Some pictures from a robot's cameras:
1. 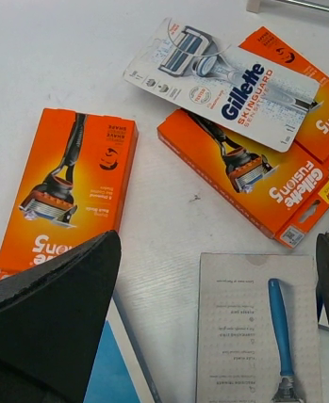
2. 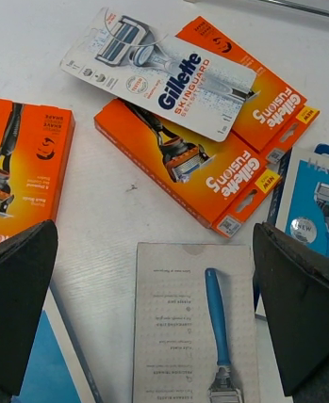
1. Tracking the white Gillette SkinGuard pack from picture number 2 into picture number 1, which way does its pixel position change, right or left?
Right
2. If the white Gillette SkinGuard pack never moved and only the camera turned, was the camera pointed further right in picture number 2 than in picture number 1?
Yes
